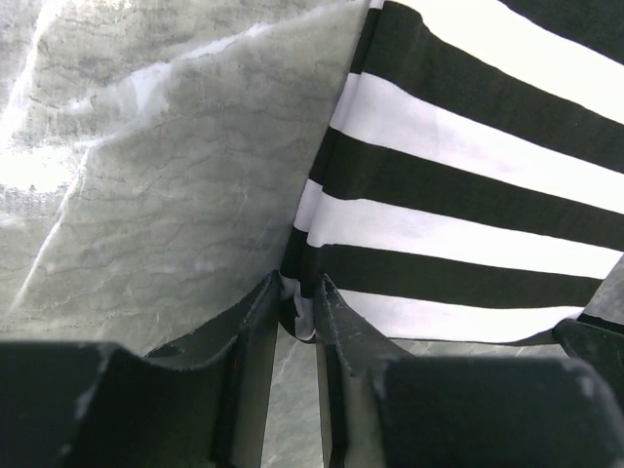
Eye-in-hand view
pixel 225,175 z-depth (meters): 0.129
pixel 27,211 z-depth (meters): 0.111
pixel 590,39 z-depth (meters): 0.153
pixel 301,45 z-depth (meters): 0.121
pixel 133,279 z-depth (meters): 0.131
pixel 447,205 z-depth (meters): 0.162
